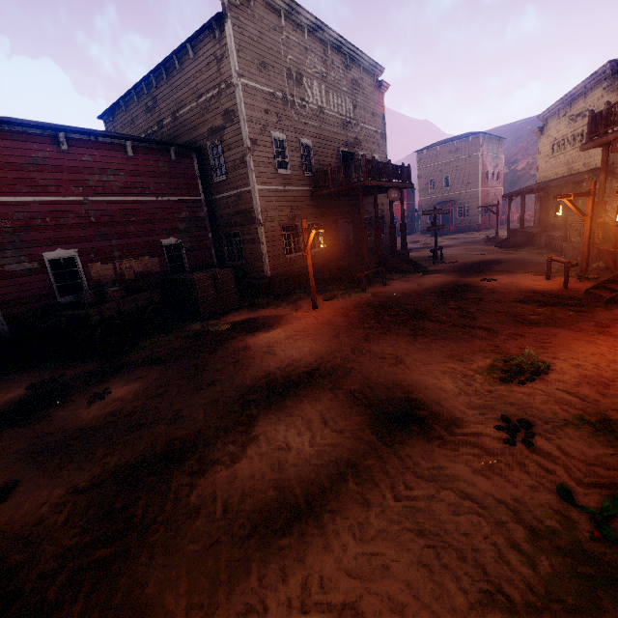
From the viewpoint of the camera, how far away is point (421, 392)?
5.49 m

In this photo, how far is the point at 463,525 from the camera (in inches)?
121

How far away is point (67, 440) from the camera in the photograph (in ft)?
17.7

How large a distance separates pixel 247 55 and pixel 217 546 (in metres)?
15.7

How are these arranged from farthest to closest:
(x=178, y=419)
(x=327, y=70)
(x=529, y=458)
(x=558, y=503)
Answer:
(x=327, y=70)
(x=178, y=419)
(x=529, y=458)
(x=558, y=503)

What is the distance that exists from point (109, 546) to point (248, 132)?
1353 cm

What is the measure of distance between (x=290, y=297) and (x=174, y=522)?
11129 mm

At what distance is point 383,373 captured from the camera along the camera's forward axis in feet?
20.8

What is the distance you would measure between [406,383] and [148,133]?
60.4ft

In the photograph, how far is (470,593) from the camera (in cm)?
253

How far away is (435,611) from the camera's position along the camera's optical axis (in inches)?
96.2

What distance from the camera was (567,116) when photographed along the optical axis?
1936cm

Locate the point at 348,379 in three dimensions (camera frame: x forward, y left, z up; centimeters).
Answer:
(625, -79, -143)

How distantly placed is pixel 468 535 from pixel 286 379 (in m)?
4.19

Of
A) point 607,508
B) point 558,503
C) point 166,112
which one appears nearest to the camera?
point 607,508

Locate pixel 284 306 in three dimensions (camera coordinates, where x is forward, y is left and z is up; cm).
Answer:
(1283, 102, 10)

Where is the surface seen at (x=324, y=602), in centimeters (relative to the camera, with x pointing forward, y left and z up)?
(259, -13, -245)

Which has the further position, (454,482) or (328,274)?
(328,274)

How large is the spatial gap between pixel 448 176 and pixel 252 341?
40.3 meters

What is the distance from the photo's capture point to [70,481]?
14.5 feet

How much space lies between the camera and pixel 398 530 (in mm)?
3113

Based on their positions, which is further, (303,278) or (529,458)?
(303,278)

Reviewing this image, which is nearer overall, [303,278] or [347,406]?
[347,406]
